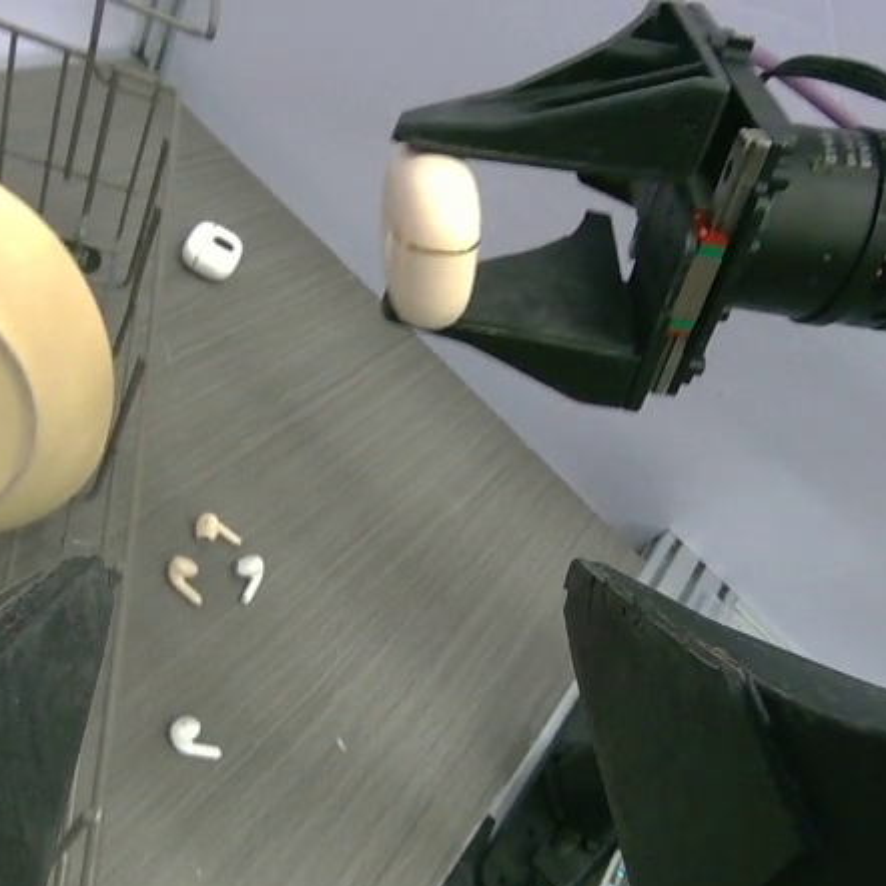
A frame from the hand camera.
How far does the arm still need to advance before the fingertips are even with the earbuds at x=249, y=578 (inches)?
I'd say 7.8 in.
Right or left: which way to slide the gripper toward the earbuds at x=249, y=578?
Left, no doubt.
